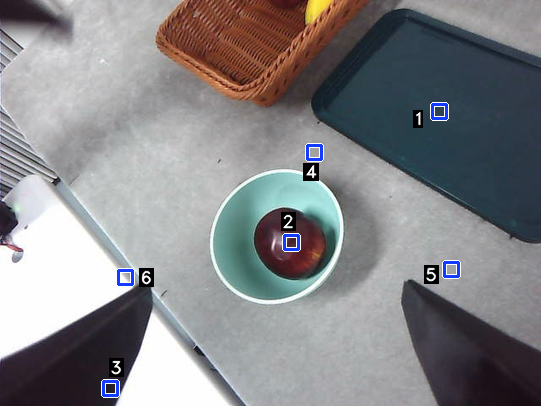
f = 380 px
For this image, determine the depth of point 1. Around 37.8 cm
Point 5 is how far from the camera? Around 32.3 cm
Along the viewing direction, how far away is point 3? Around 9.8 cm
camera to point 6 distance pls Around 42.8 cm
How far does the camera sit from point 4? Around 41.1 cm
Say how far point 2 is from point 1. Around 20.2 cm
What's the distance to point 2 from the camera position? Around 31.8 cm
